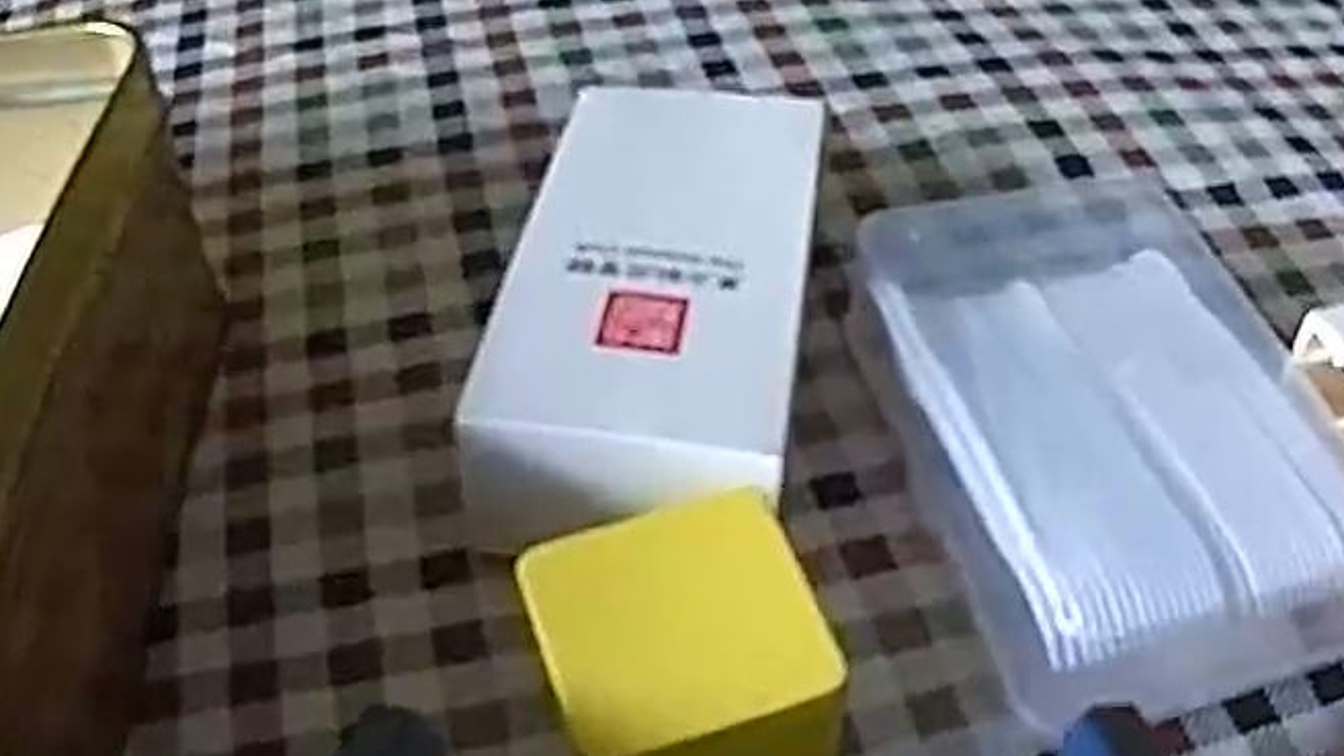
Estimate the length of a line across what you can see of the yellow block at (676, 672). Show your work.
True size ~ 2.9 cm
Endpoints: (558, 708), (829, 628)
Size in the image = sqrt((829 - 558)**2 + (708 - 628)**2) = 283 px
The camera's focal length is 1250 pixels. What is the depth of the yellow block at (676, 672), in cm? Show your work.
Distance = focal length * true size / size in the image = 1250 * 2.9 / 283 = 12.8 cm
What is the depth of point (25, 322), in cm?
12.4
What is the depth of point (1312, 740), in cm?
14.8
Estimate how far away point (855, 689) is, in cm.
15.3
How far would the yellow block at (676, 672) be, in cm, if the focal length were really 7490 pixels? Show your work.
Distance = focal length * true size / size in the image = 7490 * 2.9 / 283 = 76.8 cm
